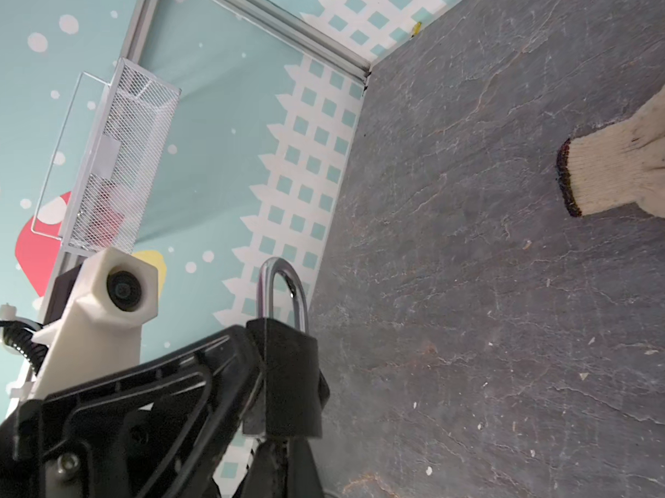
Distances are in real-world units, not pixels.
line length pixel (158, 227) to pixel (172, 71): 26cm.
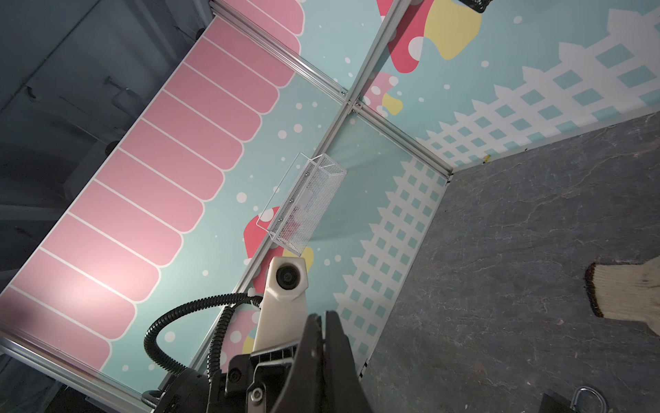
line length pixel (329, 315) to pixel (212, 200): 70cm.
